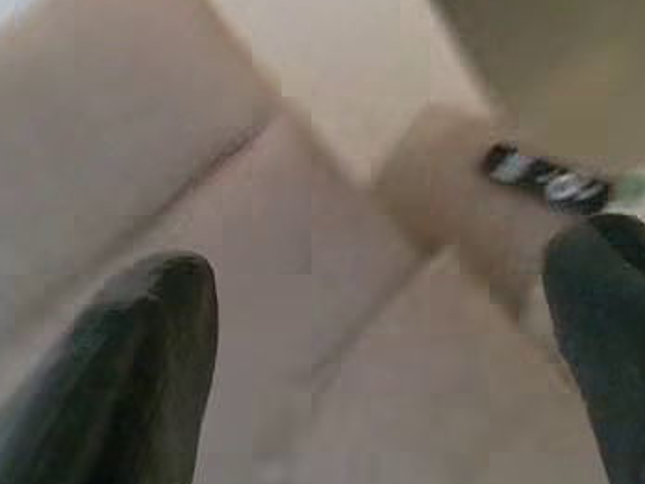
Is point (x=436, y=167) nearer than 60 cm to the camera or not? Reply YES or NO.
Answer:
NO
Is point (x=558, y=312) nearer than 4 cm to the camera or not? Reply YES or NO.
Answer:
NO
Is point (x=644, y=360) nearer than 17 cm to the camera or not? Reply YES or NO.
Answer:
YES
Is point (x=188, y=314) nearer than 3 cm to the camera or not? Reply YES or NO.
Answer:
NO
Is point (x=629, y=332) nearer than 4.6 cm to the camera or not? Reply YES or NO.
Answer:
NO
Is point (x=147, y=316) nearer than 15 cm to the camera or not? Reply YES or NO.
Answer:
YES
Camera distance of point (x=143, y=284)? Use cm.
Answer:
Approx. 8.3 cm
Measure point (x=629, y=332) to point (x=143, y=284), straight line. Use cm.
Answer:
Approx. 5.3 cm
